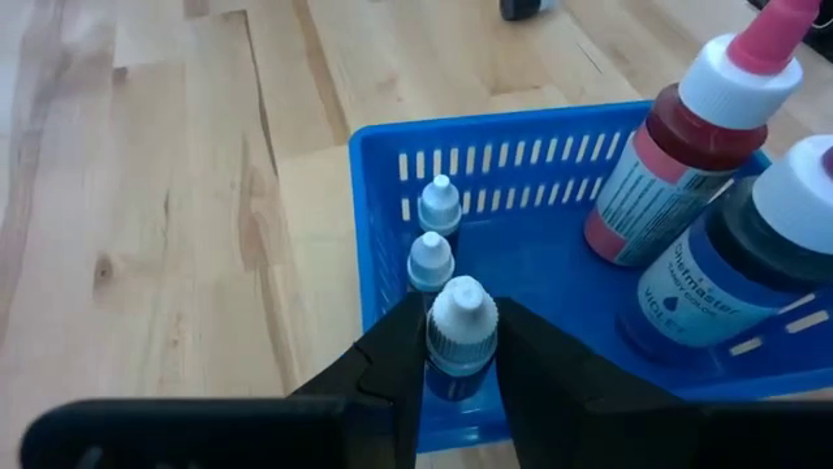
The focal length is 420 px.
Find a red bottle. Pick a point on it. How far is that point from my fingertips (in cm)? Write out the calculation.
Where the fingertips would meet: at (459, 312), depth ≈ 11.0 cm
Red bottle: at (700, 134), depth ≈ 12.8 cm
Forward = object depth − fingertip depth = 12.8 − 11.0 = 1.8 cm
Right of the fingertips ≈ 7.6 cm
Down from the fingertips ≈ -5.1 cm
Straight-line distance = √(forward² + right² + down²) = √(1.8² + 7.6² + (-5.1)²) = 9.3 cm
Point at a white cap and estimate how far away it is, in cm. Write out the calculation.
Location: (794, 186)
Edges: (792, 147), (792, 241)
Size in pixels = 241 − 147 = 94 px
Real size ≈ 2.3 cm
Distance = focal length × real size ÷ size in pixels = 420 × 2.3 ÷ 94 = 10.3 cm
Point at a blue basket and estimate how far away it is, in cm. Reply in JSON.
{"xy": [527, 162], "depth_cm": 18.0}
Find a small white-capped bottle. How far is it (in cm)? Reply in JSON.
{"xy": [461, 327], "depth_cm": 8.7}
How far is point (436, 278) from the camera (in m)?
0.15
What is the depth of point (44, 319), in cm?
17.8
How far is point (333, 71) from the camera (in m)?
0.27
